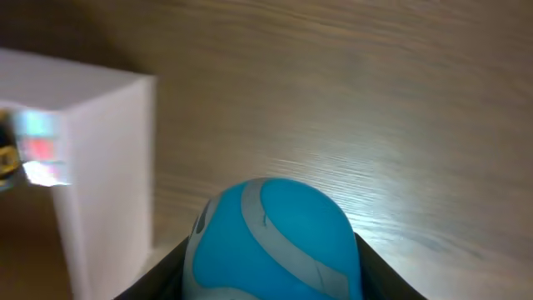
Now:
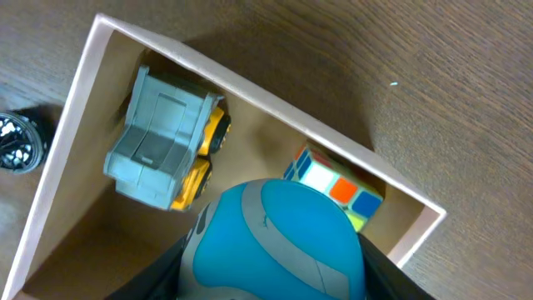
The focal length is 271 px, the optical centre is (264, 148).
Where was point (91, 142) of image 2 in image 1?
out of view
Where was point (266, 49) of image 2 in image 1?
out of view
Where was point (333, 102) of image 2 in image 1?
[81, 37]
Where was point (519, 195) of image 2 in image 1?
[326, 66]
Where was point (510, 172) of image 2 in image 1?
[302, 43]
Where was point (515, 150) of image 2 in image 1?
[294, 15]
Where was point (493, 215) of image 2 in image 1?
[311, 97]
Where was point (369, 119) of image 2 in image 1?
[125, 41]
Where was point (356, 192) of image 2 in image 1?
hidden
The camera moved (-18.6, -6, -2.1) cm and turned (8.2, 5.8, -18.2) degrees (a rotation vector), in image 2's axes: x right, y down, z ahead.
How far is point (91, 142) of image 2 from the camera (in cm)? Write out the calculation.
Same point in image 1: out of view, so can't triangulate
Estimated depth ≈ 16.1 cm
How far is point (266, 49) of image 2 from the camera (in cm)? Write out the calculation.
Same point in image 1: out of view, so can't triangulate
Estimated depth ≈ 21.4 cm
